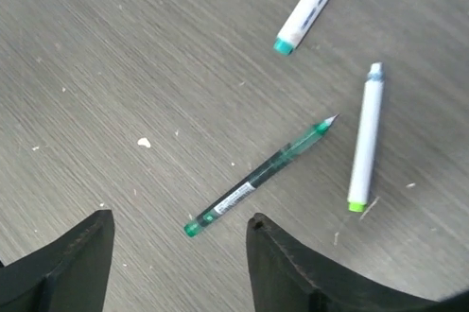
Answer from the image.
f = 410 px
Looking from the camera, where would a wedge on the dark green pen at (260, 178) stop it from drifting sideways into the green-ended white pen at (364, 138), right or left?
Answer: right
Nudging the dark green pen at (260, 178) sideways with fingers on its right side in the camera's view: toward the gripper or away from the gripper?
Answer: toward the gripper
